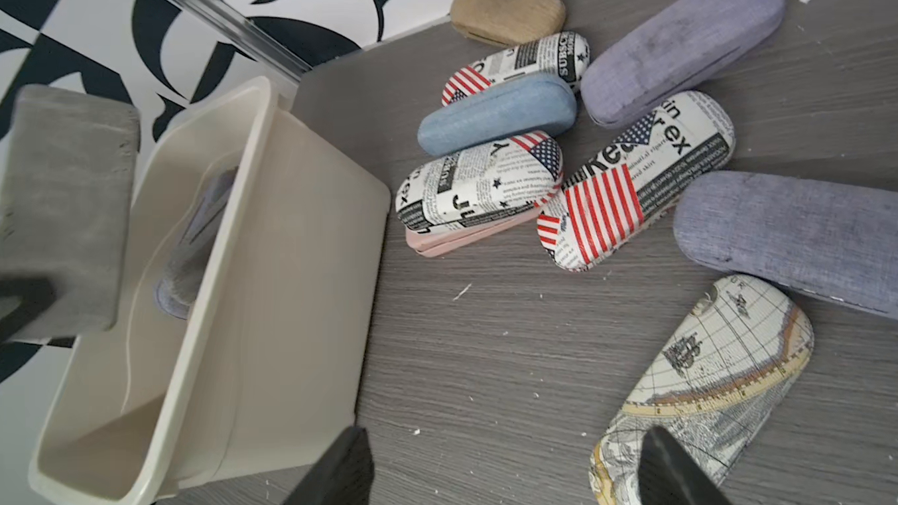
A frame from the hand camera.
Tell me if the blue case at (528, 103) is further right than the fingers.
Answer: yes
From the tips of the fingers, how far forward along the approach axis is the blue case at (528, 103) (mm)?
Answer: 307 mm more.
